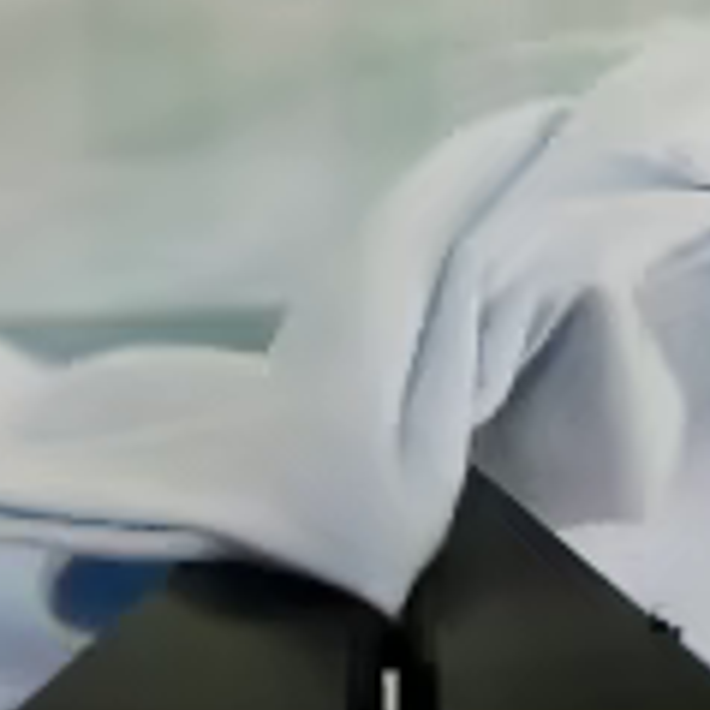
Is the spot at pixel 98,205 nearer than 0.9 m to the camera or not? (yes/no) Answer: yes
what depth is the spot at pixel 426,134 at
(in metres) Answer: 0.441 m
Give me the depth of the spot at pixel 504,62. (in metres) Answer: 0.457 m
